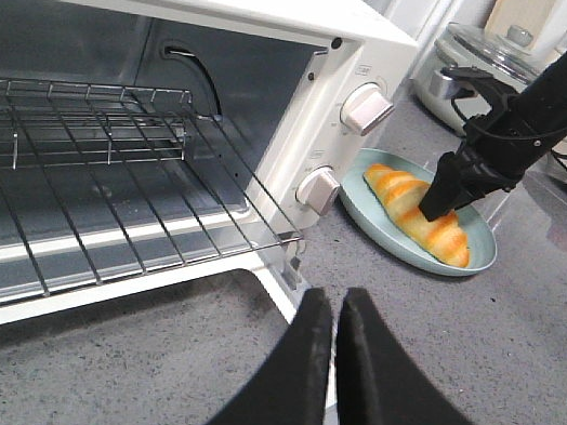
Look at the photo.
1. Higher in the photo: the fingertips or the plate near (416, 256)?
the plate near (416, 256)
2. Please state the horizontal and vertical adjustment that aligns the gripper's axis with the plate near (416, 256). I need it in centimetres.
right: 7.7 cm, down: 17.0 cm
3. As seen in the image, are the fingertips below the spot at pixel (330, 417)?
no
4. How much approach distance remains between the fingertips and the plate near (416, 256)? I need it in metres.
0.336 m
